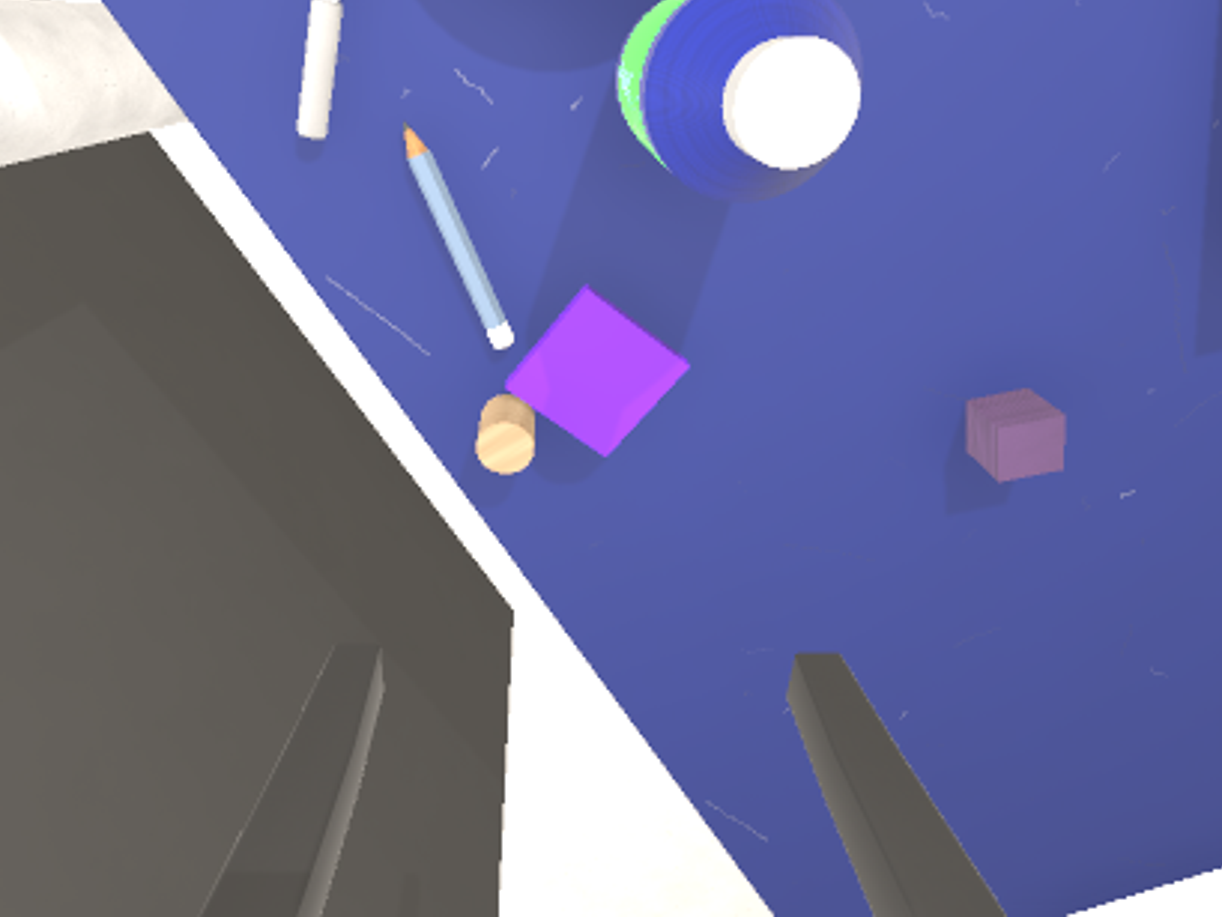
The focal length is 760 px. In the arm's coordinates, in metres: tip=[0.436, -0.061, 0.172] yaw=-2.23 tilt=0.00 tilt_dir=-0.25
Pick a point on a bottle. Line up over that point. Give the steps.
Bottle: pixel (763, 97)
Spot straight below the gripper: (559, 276)
Gap right in the image ≈ 0.043 m
Gap up in the image ≈ 0.086 m
Image right, in the arm's axes = (cos(yaw), sin(yaw)) = (cos(-2.23), sin(-2.23)) = (-0.612, -0.790)
Image up, in the arm's axes = (-sin(yaw), cos(yaw)) = (0.790, -0.612)
Move = gap right × image right + gap up × image up = 0.043 × (-0.612, -0.790) + 0.086 × (0.790, -0.612) = (0.042, -0.087) m
New position = tip + move = (0.436, -0.061) + (0.042, -0.087) = (0.478, -0.148) m
Distance to move = √(0.042² + (-0.087)²) = 0.097 m
Lined up before moving (within 0.02 m)? 0.097 ≥ 0.02, so no
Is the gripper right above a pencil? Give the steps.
Pencil: pixel (458, 240)
Spot straight below the gripper: (559, 276)
Gap right in the image ≈ -0.043 m
Gap up in the image ≈ 0.018 m
Image right, in the arm's axes = (cos(yaw), sin(yaw)) = (cos(-2.23), sin(-2.23)) = (-0.612, -0.790)
Image up, in the arm's axes = (-sin(yaw), cos(yaw)) = (0.790, -0.612)
Move = gap right × image right + gap up × image up = -0.043 × (-0.612, -0.790) + 0.018 × (0.790, -0.612) = (0.041, 0.023) m
New position = tip + move = (0.436, -0.061) + (0.041, 0.023) = (0.477, -0.038) m
Distance to move = √(0.041² + 0.023²) = 0.047 m
Lined up (within 0.02 m)? 0.047 ≥ 0.02, so no
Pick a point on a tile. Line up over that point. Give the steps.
Tile: pixel (596, 371)
Spot straight below the gripper: (559, 276)
Gap right in the image ≈ 0.018 m
Gap up in the image ≈ -0.042 m
Image right, in the arm's axes = (cos(yaw), sin(yaw)) = (cos(-2.23), sin(-2.23)) = (-0.612, -0.790)
Image up, in the arm's axes = (-sin(yaw), cos(yaw)) = (0.790, -0.612)
Move = gap right × image right + gap up × image up = 0.018 × (-0.612, -0.790) + (-0.042) × (0.790, -0.612) = (-0.044, 0.011) m
New position = tip + move = (0.436, -0.061) + (-0.044, 0.011) = (0.392, -0.050) m
Distance to move = √((-0.044)² + 0.011²) = 0.045 m
Lined up before moving (within 0.02 m)? 0.045 ≥ 0.02, so no
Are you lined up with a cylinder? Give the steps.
Cylinder: pixel (506, 434)
Spot straight below the gripper: (559, 276)
Gap right in the image ≈ -0.022 m
Gap up in the image ≈ -0.064 m
Image right, in the arm's axes = (cos(yaw), sin(yaw)) = (cos(-2.23), sin(-2.23)) = (-0.612, -0.790)
Image up, in the arm's axes = (-sin(yaw), cos(yaw)) = (0.790, -0.612)
Move = gap right × image right + gap up × image up = -0.022 × (-0.612, -0.790) + (-0.064) × (0.790, -0.612) = (-0.037, 0.057) m
New position = tip + move = (0.436, -0.061) + (-0.037, 0.057) = (0.399, -0.004) m
Distance to move = √((-0.037)² + 0.057²) = 0.068 m
Lined up (within 0.02 m)? 0.068 ≥ 0.02, so no
